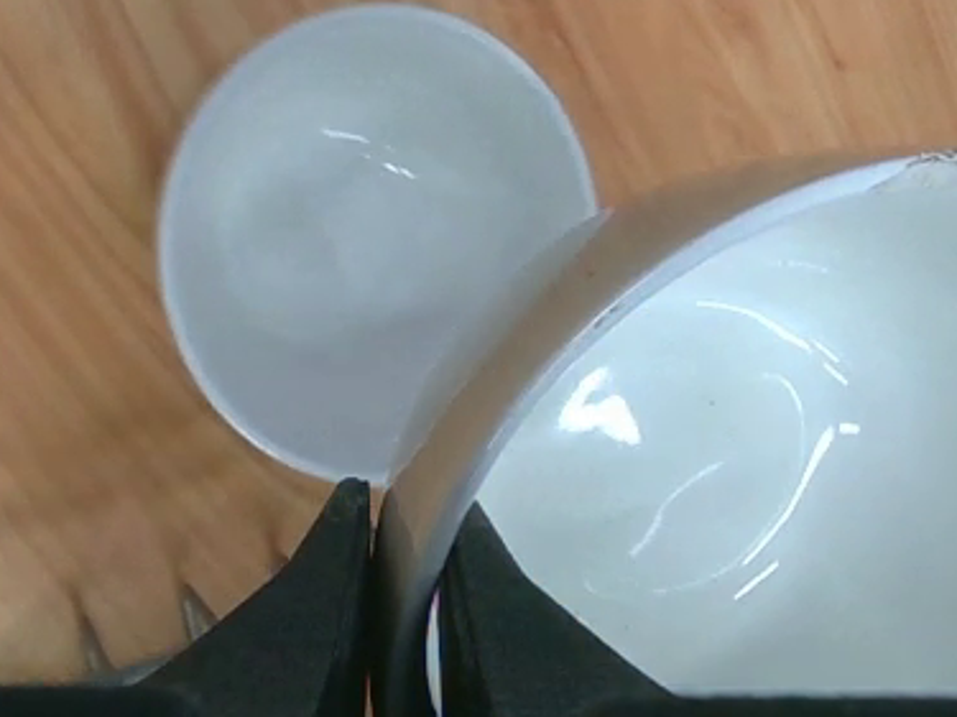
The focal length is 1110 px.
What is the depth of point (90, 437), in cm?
29.9
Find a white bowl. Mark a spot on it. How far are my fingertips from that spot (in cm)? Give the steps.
Where the fingertips would meet: at (404, 508), depth ≈ 14.9 cm
White bowl: at (378, 179), depth ≈ 31.7 cm
Ahead = object depth - fingertip depth = 31.7 - 14.9 = 16.8 cm
Right of the fingertips ≈ -0.8 cm
Down from the fingertips ≈ -7.3 cm
Total distance = √(ahead² + right² + down²) = √(16.8² + (-0.8)² + (-7.3)²) = 18.3 cm
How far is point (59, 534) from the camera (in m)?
0.298
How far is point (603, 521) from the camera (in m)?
0.177
